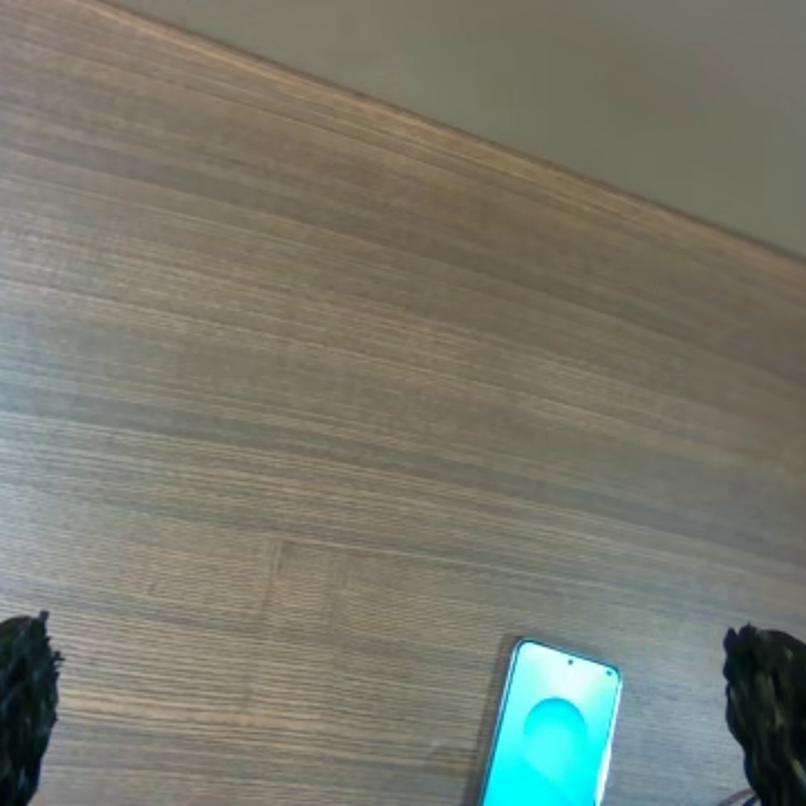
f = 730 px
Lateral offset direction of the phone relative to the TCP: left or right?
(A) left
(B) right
B
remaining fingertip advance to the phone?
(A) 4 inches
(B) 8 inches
B
